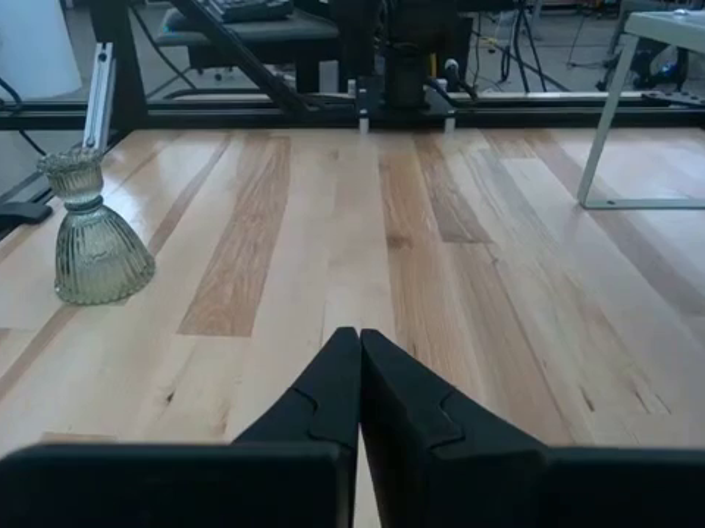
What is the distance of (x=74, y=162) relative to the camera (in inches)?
10.73

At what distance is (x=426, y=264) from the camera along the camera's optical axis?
0.35 m

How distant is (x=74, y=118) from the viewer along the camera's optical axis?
59.3 cm

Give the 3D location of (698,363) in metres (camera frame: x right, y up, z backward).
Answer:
(0.186, -0.054, -0.272)

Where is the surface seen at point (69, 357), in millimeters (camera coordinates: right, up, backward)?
(-161, -53, -258)

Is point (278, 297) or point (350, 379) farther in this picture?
point (278, 297)

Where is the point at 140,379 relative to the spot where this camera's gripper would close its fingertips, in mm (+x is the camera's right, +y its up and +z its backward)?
(-116, -43, -137)

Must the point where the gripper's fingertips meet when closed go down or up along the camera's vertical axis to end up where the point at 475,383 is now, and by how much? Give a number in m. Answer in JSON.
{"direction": "down", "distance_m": 0.043}

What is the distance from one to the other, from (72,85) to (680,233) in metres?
3.81

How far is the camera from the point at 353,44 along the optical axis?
899 millimetres

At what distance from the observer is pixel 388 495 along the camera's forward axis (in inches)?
3.06

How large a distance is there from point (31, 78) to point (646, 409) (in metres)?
3.92

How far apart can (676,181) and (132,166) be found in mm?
546

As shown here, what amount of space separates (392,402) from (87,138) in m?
0.56

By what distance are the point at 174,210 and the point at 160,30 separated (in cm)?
59.7

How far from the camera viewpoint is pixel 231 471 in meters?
0.03

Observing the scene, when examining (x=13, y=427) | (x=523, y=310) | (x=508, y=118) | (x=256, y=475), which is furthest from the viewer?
(x=508, y=118)

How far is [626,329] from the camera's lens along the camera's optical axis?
294mm

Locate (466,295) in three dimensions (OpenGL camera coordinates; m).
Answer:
(0.074, -0.021, -0.319)

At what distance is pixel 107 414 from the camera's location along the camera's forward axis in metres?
0.23

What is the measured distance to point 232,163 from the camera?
1.654ft

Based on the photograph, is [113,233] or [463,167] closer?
[113,233]

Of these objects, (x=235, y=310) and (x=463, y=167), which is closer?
(x=235, y=310)

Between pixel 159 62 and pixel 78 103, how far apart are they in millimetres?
123

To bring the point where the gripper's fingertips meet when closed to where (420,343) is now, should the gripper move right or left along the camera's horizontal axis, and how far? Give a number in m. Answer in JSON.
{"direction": "right", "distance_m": 0.037}

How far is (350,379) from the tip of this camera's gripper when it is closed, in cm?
3.2

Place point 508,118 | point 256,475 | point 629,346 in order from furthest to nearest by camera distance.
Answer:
point 508,118 → point 629,346 → point 256,475
